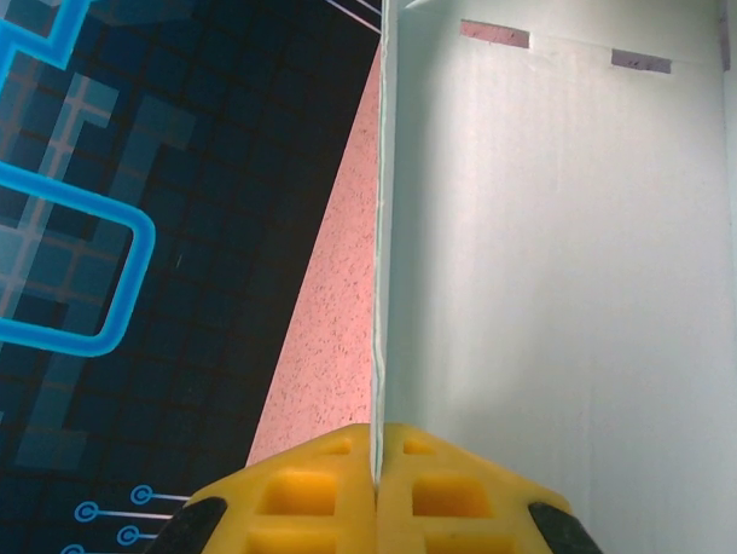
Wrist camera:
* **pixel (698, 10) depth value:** 0.137m
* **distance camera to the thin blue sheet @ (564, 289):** 0.120m
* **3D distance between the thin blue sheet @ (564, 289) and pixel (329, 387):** 0.265m
